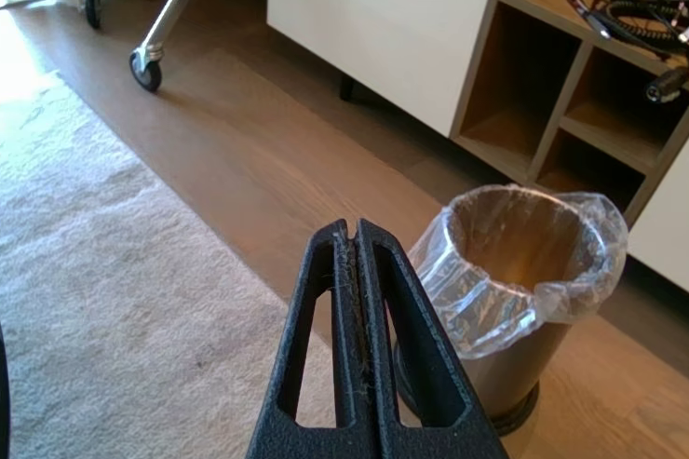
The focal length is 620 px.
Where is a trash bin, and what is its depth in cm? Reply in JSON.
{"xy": [520, 249], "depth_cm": 85.0}
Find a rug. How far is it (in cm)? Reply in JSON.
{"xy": [143, 318], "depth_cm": 100.8}
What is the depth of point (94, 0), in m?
1.698
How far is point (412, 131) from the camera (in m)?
1.448
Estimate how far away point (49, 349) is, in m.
0.958
